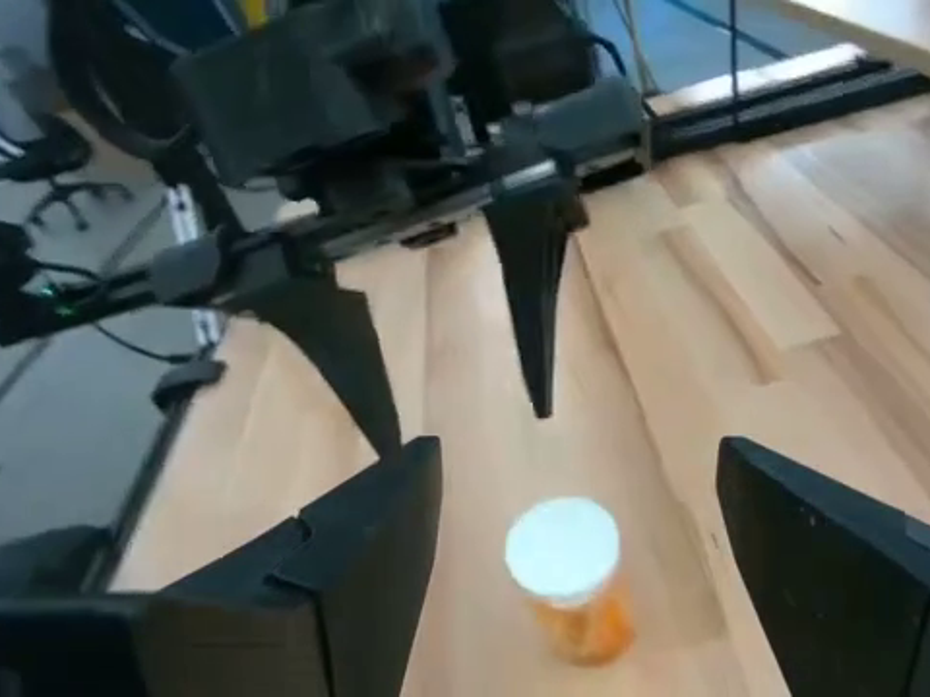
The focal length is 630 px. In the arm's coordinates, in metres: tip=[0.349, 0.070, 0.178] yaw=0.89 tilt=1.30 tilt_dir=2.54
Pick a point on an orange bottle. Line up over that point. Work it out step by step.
Orange bottle: pixel (570, 570)
Spot straight below the gripper: below the picture
Error right in the picture ≈ -0.028 m
Error up in the picture ≈ 0.063 m
Picture right, in the arm's axes = (cos(yaw), sin(yaw)) = (cos(0.89), sin(0.89)) = (0.629, 0.777)
Picture up, in the arm's axes = (-sin(yaw), cos(yaw)) = (-0.777, 0.629)
Move = error right * picture right + error up * picture up = -0.028 * (0.629, 0.777) + 0.063 * (-0.777, 0.629) = (-0.067, 0.018) m
Goal = tip + move = (0.349, 0.070) + (-0.067, 0.018) = (0.282, 0.088) m
Length of the move = sqrt((-0.067)^2 + 0.018^2) = 0.069 m
Lined up to begin with (within 0.02 m)? 0.069 >= 0.02, so no
